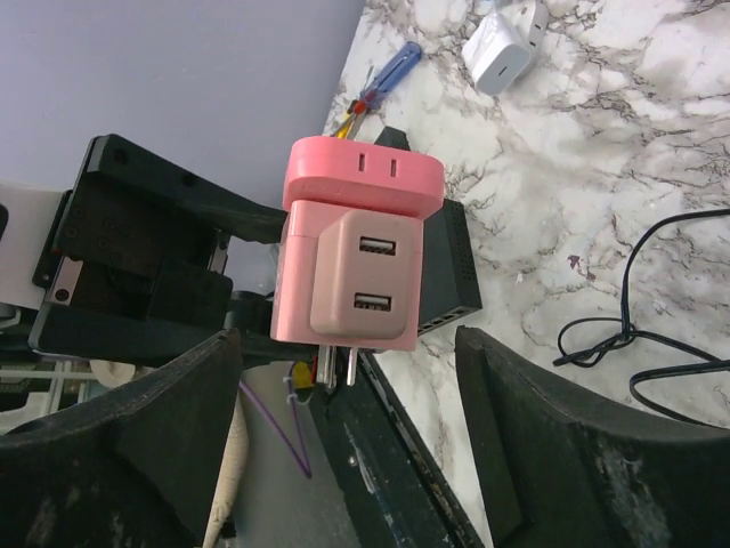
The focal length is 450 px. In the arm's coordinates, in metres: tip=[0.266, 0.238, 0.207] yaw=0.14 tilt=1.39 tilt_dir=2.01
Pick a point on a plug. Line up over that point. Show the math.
Plug: at (366, 250)
Where the gripper would land: (653, 373)
Gap right in the image ≈ -0.011 m
Gap up in the image ≈ 0.038 m
Image right, in the arm's axes = (cos(yaw), sin(yaw)) = (cos(0.14), sin(0.14)) = (0.990, 0.140)
Image up, in the arm's axes = (-sin(yaw), cos(yaw)) = (-0.140, 0.990)
Move = gap right × image right + gap up × image up = -0.011 × (0.990, 0.140) + 0.038 × (-0.140, 0.990) = (-0.016, 0.036) m
Goal = tip + move = (0.266, 0.238) + (-0.016, 0.036) = (0.250, 0.274) m
Length of the move = √((-0.016)² + 0.036²) = 0.039 m
Already lined up (within 0.02 m)? 0.039 ≥ 0.02, so no
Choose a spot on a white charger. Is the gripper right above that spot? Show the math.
White charger: at (503, 46)
Where the gripper would land: (653, 373)
Gap right in the image ≈ -0.025 m
Gap up in the image ≈ 0.232 m
Image right, in the arm's axes = (cos(yaw), sin(yaw)) = (cos(0.14), sin(0.14)) = (0.990, 0.140)
Image up, in the arm's axes = (-sin(yaw), cos(yaw)) = (-0.140, 0.990)
Move = gap right × image right + gap up × image up = -0.025 × (0.990, 0.140) + 0.232 × (-0.140, 0.990) = (-0.057, 0.226) m
Goal = tip + move = (0.266, 0.238) + (-0.057, 0.226) = (0.209, 0.464) m
Length of the move = √((-0.057)² + 0.226²) = 0.233 m
Lined up (within 0.02 m)? 0.233 ≥ 0.02, so no
